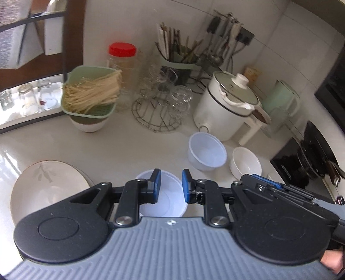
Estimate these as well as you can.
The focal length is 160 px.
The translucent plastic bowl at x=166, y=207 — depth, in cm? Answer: 34.5
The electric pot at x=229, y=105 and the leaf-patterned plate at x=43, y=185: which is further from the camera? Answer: electric pot
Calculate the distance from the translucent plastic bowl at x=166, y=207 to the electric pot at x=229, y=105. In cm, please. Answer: 32.2
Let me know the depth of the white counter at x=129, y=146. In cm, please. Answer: 42.2
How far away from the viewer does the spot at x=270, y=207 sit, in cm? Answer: 6.2
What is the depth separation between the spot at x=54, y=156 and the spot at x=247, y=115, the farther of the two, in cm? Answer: 15.1
